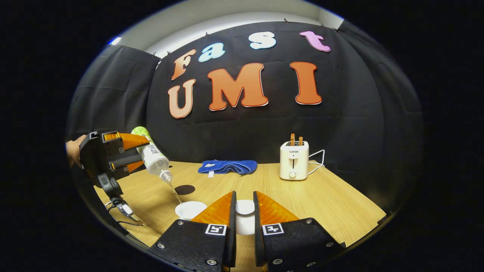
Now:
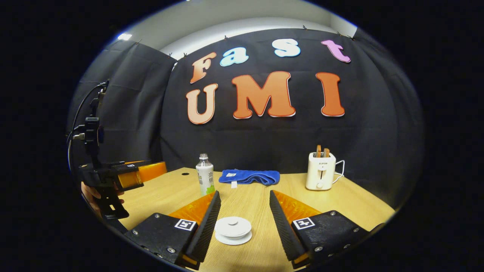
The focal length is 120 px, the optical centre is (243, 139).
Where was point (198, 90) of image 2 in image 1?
[178, 86]
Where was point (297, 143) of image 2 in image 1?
[273, 133]
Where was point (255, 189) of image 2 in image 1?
[230, 178]
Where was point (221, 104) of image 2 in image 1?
[198, 97]
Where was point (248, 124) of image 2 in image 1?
[223, 116]
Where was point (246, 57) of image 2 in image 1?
[223, 52]
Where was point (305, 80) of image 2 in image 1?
[279, 70]
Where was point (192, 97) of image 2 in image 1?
[173, 93]
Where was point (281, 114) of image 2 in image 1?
[254, 104]
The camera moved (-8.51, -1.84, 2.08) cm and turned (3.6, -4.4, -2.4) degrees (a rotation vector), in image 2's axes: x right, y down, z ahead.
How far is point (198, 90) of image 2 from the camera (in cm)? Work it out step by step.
Match in image 1: (178, 86)
Lens distortion: too large to triangulate
Estimated depth ≈ 81.2 cm
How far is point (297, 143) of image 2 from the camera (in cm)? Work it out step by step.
Match in image 1: (273, 133)
Lens distortion: too large to triangulate
Estimated depth ≈ 58.9 cm
